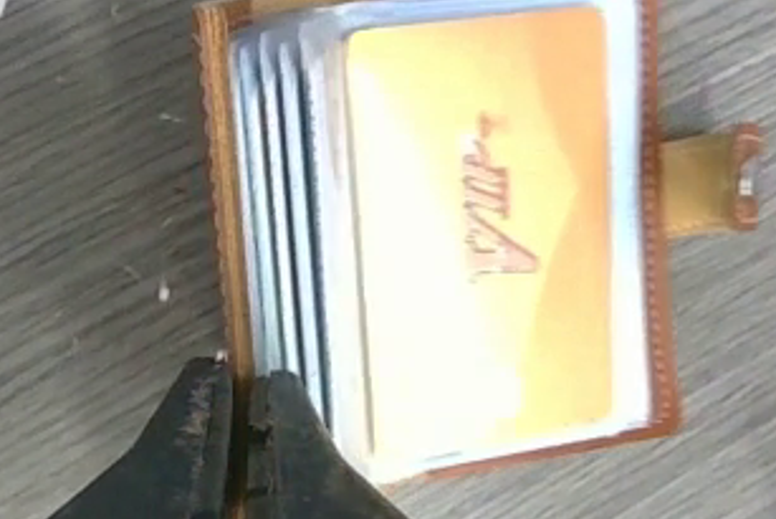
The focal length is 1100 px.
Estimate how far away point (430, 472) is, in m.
0.22
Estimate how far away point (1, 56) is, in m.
0.19
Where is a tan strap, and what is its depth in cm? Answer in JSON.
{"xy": [711, 165], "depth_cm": 22.5}
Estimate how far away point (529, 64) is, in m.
0.20
